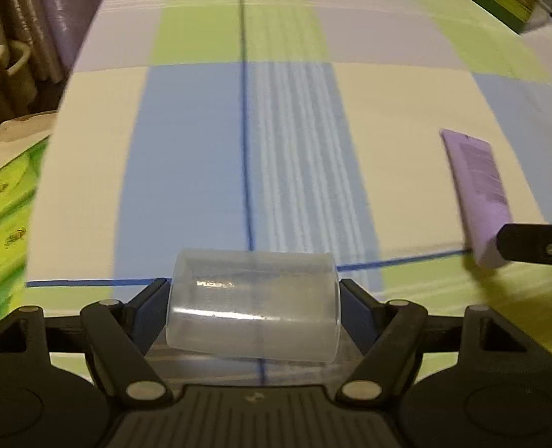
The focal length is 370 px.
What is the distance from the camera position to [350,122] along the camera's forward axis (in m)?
0.243

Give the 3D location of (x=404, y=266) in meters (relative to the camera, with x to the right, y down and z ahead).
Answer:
(0.072, 0.024, 0.198)

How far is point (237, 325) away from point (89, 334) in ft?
0.198

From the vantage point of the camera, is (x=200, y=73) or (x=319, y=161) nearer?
(x=319, y=161)

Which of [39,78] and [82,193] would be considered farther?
[39,78]

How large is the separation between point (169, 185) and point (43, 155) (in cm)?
32.3

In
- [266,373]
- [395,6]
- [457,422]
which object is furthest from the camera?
[395,6]

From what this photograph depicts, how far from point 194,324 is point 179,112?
0.510 ft

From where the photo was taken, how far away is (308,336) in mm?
130

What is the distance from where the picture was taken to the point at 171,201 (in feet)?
0.661

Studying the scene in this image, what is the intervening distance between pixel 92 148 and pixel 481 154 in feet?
0.860

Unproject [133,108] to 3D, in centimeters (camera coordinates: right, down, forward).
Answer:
(-9.8, -7.8, 23.1)

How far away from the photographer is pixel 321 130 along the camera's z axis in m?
0.237

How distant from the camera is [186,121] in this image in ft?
0.752

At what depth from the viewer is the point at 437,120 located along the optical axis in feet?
0.837

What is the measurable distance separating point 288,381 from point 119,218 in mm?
124

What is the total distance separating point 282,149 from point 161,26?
0.557 feet

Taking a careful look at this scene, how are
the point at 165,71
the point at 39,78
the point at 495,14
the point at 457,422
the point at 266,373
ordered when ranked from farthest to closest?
1. the point at 39,78
2. the point at 495,14
3. the point at 165,71
4. the point at 266,373
5. the point at 457,422

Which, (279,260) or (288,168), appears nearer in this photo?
(279,260)

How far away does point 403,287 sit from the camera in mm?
192

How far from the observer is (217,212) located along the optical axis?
0.201 m

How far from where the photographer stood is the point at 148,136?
221 millimetres

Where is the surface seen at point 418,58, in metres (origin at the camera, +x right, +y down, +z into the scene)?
(0.130, -0.147, 0.292)
